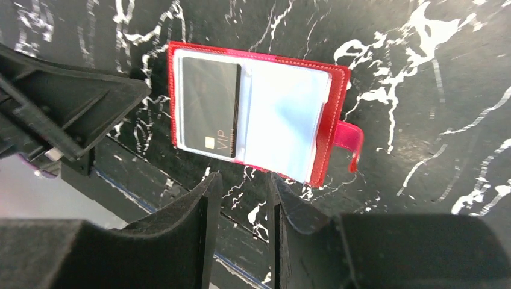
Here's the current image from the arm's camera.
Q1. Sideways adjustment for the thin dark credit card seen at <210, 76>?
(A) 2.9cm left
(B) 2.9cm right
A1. (A) 2.9cm left

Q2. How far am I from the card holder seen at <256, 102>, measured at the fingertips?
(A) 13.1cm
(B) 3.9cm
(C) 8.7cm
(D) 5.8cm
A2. (C) 8.7cm

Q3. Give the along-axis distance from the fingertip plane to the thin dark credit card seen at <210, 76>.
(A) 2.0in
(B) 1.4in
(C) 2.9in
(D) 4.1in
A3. (D) 4.1in

